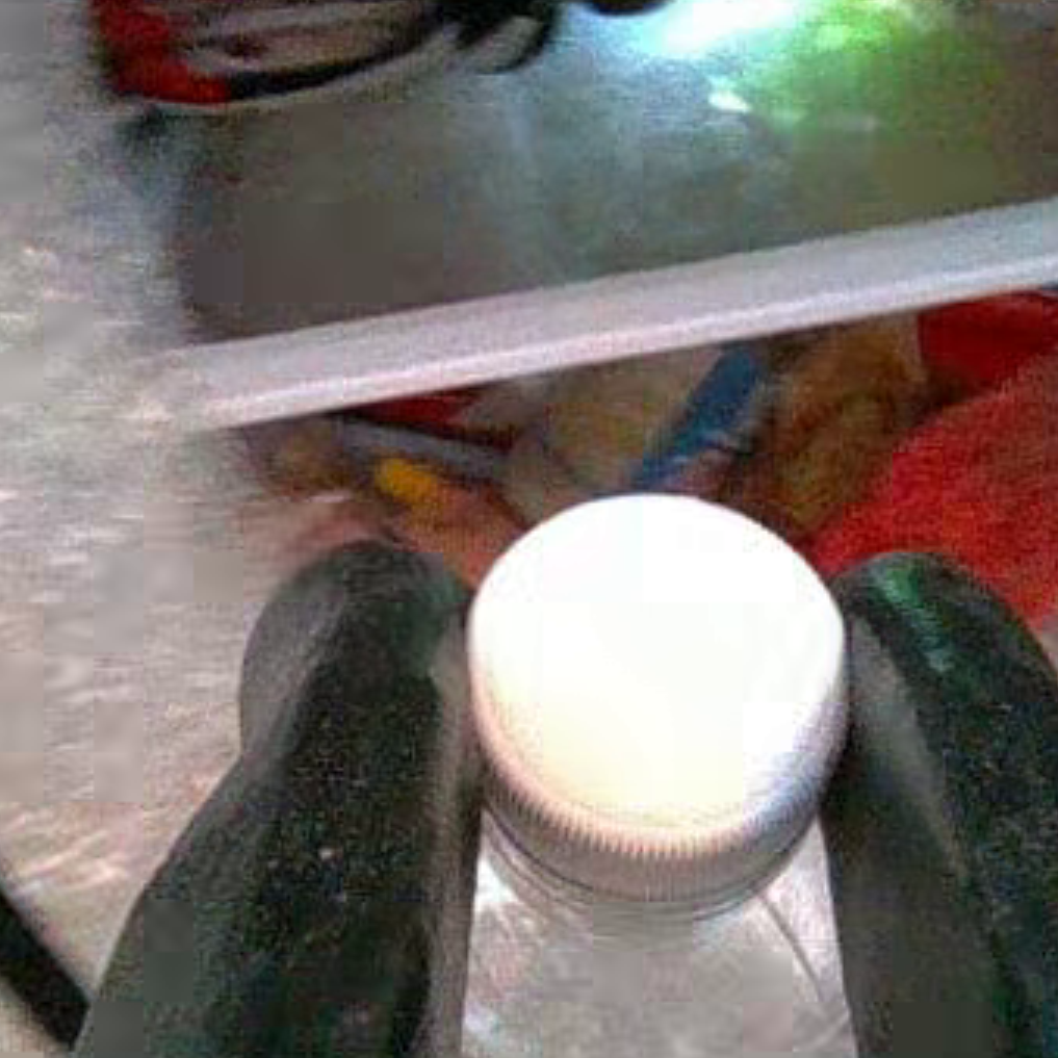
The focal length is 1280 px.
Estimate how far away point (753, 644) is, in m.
0.089
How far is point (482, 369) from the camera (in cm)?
30.8
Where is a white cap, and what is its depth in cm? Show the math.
Position in the image: (656, 688)
Opposite edges: (658, 494), (658, 909)
Apparent size = 909 - 494 = 415 px
Physical size ≈ 3.1 cm
Distance from the camera = focal length * physical size / apparent size = 1280 * 3.1 / 415 = 9.6 cm
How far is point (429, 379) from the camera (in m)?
0.306
